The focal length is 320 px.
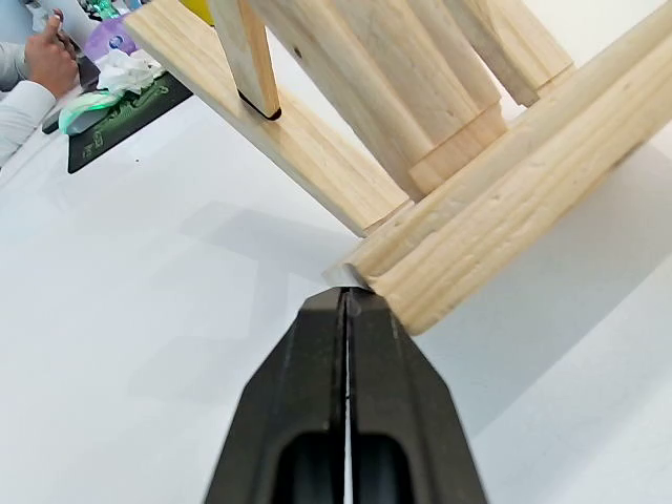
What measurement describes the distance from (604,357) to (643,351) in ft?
0.05

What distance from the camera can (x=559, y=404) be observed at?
14.2 centimetres

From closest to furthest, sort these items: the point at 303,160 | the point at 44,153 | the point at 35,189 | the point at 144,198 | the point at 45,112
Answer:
1. the point at 303,160
2. the point at 144,198
3. the point at 35,189
4. the point at 44,153
5. the point at 45,112

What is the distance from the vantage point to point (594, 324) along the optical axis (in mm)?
155

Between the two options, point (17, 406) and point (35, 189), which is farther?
point (35, 189)

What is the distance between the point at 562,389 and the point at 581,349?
2.2 centimetres

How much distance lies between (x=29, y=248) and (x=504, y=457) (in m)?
0.53

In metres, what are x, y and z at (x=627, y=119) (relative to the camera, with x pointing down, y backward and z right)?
(-0.047, -0.095, 0.085)

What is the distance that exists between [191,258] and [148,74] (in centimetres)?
50.7

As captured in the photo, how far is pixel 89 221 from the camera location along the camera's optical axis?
1.235 ft

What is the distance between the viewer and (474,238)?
0.302 feet

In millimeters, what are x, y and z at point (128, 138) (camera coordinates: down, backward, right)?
(-208, -484, -325)

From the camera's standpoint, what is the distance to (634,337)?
0.15 meters

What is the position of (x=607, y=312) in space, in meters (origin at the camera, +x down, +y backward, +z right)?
(0.018, -0.156, 0.129)

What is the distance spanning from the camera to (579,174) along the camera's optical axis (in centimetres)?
9.4

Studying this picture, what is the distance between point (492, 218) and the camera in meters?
0.09

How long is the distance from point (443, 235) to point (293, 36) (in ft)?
0.26

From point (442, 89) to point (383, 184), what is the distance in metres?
0.08

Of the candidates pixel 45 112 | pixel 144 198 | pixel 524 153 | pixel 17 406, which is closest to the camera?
pixel 524 153

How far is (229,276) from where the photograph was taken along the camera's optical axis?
254mm

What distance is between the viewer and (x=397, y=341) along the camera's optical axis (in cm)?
6.7

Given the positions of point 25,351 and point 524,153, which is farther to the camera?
point 25,351
